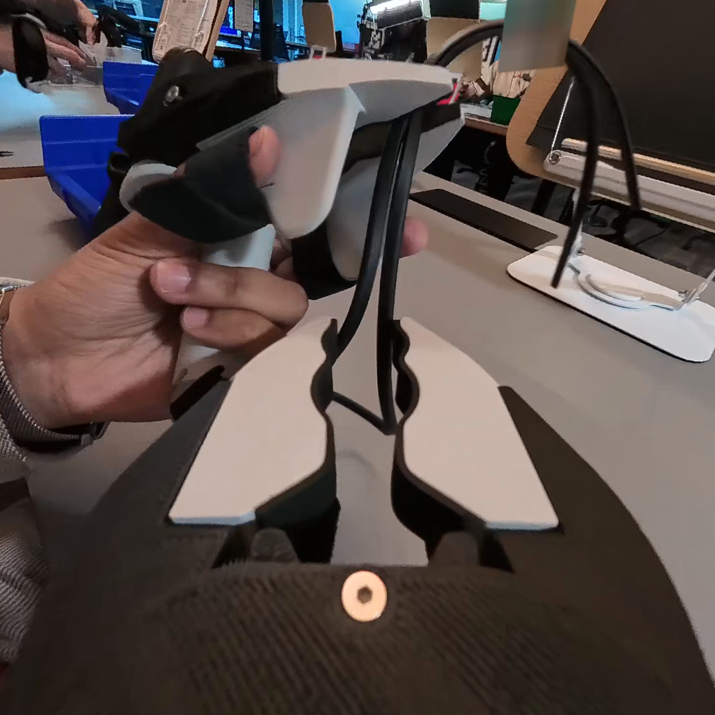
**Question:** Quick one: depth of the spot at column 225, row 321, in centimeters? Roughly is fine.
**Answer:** Approx. 14 centimeters

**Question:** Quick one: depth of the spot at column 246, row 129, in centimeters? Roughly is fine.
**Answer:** Approx. 12 centimeters

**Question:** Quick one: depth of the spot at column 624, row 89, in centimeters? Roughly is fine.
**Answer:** Approx. 32 centimeters

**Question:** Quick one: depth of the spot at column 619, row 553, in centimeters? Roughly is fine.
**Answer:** Approx. 6 centimeters

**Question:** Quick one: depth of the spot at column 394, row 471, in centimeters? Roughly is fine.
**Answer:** Approx. 8 centimeters

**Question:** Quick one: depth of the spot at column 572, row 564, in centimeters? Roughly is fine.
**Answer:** Approx. 6 centimeters

